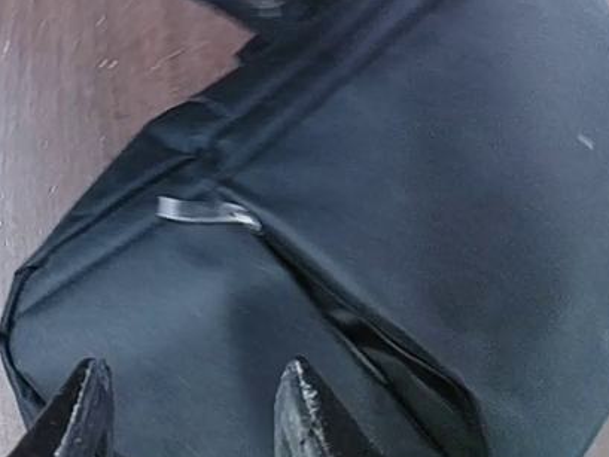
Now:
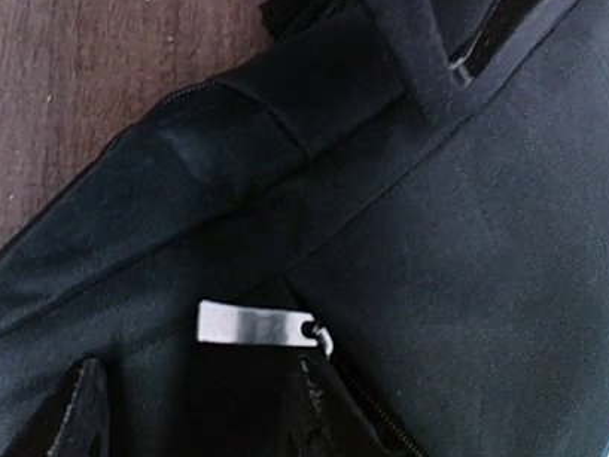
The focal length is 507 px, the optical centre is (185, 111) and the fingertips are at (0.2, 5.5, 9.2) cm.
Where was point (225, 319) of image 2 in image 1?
[175, 206]
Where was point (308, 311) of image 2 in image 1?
[234, 203]
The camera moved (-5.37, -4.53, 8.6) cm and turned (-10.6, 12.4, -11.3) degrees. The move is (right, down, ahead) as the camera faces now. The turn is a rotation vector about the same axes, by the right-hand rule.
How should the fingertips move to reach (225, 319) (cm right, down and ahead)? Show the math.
Same point in image 1: (175, 206)
Lens distortion: large, but it has little effect on this depth
With the camera's turn undone = (175, 206) rotated by (10.6, -12.4, 11.3) degrees = (55, 98)
Disparity in y = 98 - 319 = -221 px
Pixels from centre = 98 - 111 = -13 px
Depth = (focal length * move down - pixels from centre * move ahead) / disparity = (507 * (-4.53) - (-13) * 8.6) / (-221) = (-2296.71 - (-111.8)) / (-221) = -2184.91 / (-221) = 9.9 cm
Right of the camera: about 0.8 cm
Down from the camera: about 4.3 cm
From the fingertips = (right, down, depth) - fingertips = (0.8, 4.3, 9.9) - (0.2, 5.5, 9.2) = (0.6, -1.2, 0.7) cm
Between the fingers? maybe
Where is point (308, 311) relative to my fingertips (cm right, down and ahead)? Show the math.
Same point in image 1: (234, 203)
Lens distortion: large, but it has little effect on this depth
With the camera's turn undone = (234, 203) rotated by (10.6, -12.4, 11.3) degrees = (115, 106)
Disparity in y = 106 - 311 = -205 px
Pixels from centre = 106 - 111 = -5 px
Depth = (focal length * move down - pixels from centre * move ahead) / disparity = (507 * (-4.53) - (-5) * 8.6) / (-205) = (-2296.71 - (-43)) / (-205) = -2253.71 / (-205) = 11.0 cm
Right of the camera: about 2.9 cm
Down from the camera: about 4.7 cm
From the fingertips = (right, down, depth) - fingertips = (2.9, 4.7, 11.0) - (0.2, 5.5, 9.2) = (2.7, -0.8, 1.8) cm
Between the fingers? no
